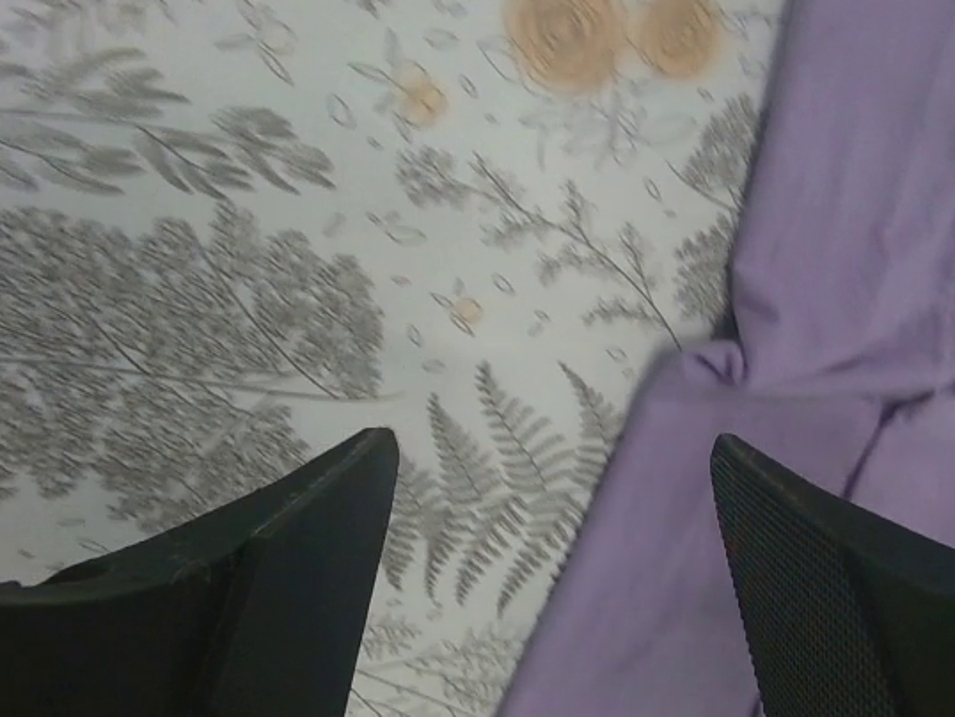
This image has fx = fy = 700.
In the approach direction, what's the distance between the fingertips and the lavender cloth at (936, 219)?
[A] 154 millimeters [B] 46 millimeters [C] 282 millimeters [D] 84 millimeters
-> A
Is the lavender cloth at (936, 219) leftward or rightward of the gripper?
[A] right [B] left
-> A
